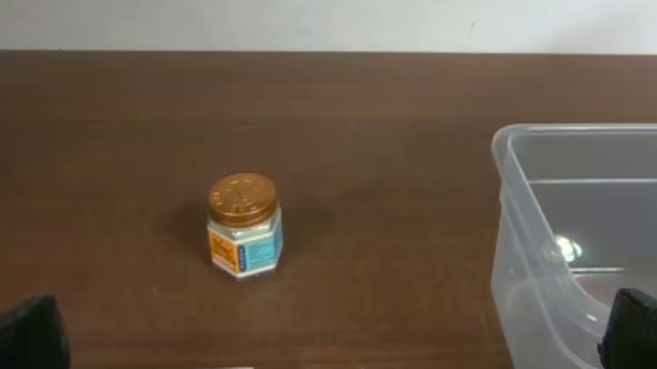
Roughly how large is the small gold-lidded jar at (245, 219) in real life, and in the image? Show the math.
True span ≈ 6.1 cm
Edge pixels: (245, 174), (245, 277)
Span in pixels = 277 − 174 = 103 px
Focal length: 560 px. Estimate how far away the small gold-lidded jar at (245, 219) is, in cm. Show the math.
Depth = focal length × true span / span in pixels = 560 × 6.1 / 103 = 33.2 cm
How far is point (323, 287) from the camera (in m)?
0.332
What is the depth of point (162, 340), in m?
0.298
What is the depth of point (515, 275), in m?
0.275
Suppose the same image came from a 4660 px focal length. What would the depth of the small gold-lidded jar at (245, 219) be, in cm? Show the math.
Depth = focal length × true span / span in pixels = 4660 × 6.1 / 103 = 276.0 cm
